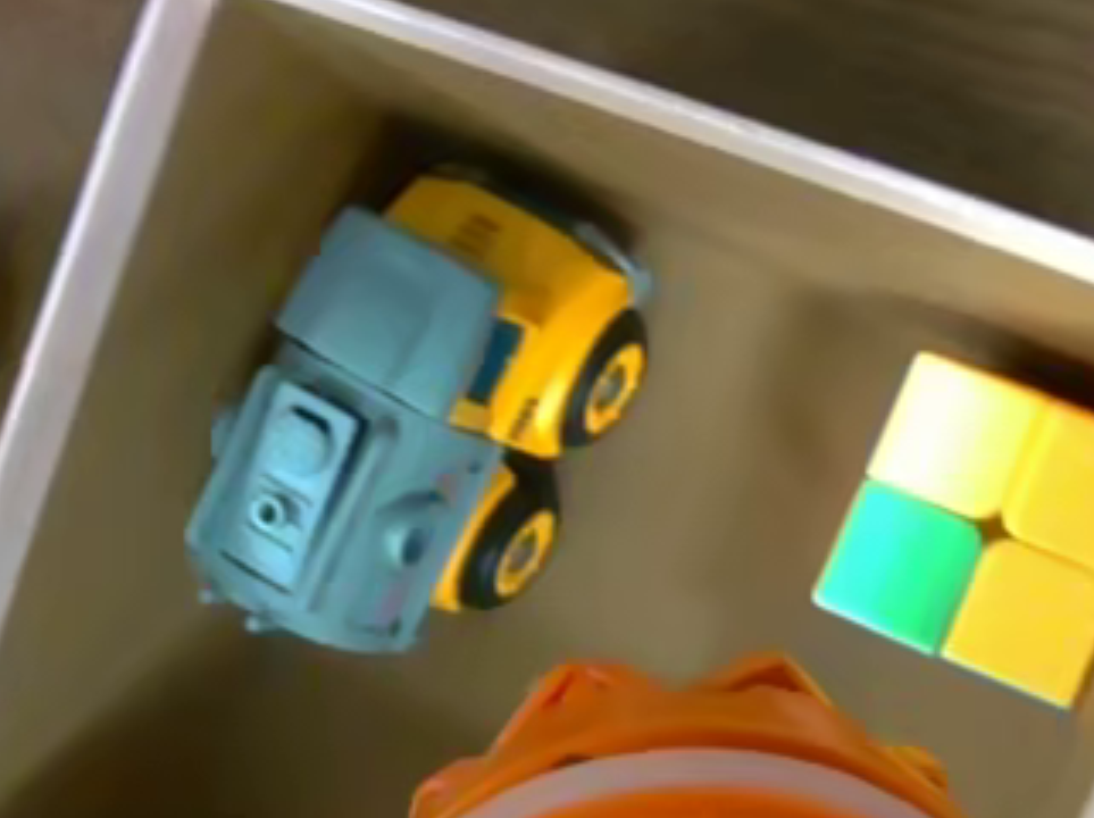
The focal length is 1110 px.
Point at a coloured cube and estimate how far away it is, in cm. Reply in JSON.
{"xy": [908, 547], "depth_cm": 20.6}
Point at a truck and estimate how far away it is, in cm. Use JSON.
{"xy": [454, 369], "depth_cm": 20.7}
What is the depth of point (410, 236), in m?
0.21
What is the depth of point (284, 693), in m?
0.29
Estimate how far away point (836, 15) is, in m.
0.26
